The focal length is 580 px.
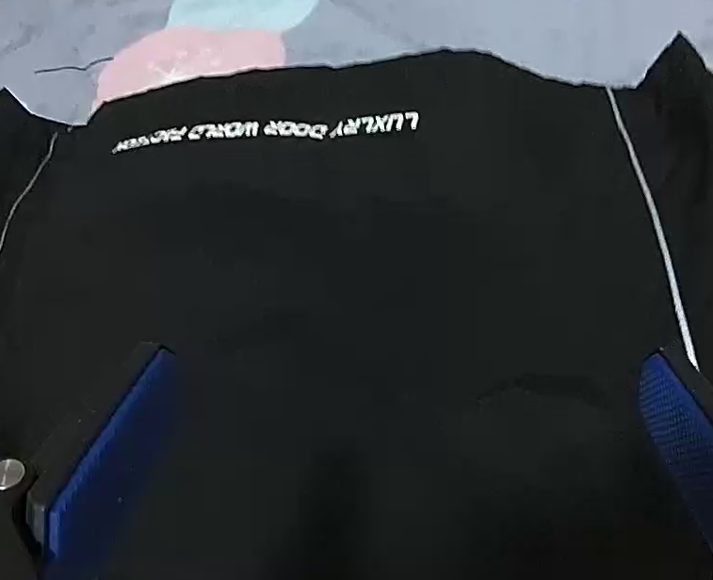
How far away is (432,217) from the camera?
239 mm

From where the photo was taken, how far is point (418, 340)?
223 millimetres

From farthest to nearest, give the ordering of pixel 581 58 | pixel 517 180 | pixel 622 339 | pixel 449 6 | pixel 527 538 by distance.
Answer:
pixel 449 6
pixel 581 58
pixel 517 180
pixel 622 339
pixel 527 538

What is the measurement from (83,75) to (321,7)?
0.253m

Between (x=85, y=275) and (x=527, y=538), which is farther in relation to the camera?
(x=85, y=275)

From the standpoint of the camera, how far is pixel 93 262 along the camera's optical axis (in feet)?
0.887

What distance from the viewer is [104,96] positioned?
48.7 cm

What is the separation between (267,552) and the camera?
0.200m

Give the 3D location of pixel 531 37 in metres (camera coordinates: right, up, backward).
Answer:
(0.136, 0.194, -0.407)

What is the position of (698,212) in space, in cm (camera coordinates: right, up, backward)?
(15.0, 3.0, -22.4)

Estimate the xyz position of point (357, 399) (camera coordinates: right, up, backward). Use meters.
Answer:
(0.000, -0.041, -0.216)

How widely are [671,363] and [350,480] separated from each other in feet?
0.441

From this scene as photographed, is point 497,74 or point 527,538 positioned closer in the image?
point 527,538

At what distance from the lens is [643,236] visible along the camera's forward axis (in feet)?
0.761

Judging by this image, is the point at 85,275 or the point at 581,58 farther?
the point at 581,58

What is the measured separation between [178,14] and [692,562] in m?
0.598

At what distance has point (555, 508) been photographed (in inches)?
7.37

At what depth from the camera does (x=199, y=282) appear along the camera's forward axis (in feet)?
0.808

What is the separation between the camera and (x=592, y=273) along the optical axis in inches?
8.96

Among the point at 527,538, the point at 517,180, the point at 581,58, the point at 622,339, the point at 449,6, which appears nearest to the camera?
the point at 527,538

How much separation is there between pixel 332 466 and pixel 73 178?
22.3 cm

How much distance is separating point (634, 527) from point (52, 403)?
0.809ft
